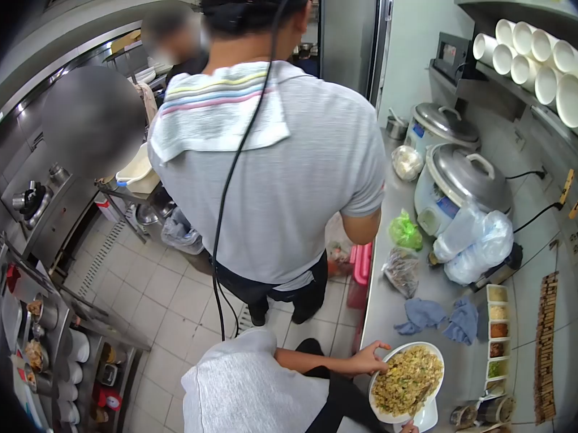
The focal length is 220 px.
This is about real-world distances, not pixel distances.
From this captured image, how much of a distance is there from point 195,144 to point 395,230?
773mm

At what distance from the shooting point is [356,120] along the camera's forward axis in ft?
0.839

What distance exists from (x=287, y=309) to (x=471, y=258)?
3.821 ft

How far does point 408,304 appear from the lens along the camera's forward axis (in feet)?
1.989

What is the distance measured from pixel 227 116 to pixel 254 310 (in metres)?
1.149

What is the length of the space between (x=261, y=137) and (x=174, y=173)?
7.34 inches

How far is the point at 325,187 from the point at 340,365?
1.189ft

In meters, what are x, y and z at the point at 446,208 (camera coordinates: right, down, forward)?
(0.545, -0.029, 0.634)

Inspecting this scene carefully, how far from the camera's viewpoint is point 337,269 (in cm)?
144.5

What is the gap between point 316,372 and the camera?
0.363 meters

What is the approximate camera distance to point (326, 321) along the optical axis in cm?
132.6

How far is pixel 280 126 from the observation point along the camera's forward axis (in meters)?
0.244

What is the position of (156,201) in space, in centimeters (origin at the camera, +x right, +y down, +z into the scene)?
(-79.1, -9.0, 115.2)

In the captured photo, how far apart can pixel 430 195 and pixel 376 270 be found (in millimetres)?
347

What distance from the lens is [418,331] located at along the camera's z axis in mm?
544

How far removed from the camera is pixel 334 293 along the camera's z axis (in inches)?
56.72

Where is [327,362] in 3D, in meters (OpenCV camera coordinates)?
(0.074, 0.303, 0.384)

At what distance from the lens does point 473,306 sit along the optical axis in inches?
21.67
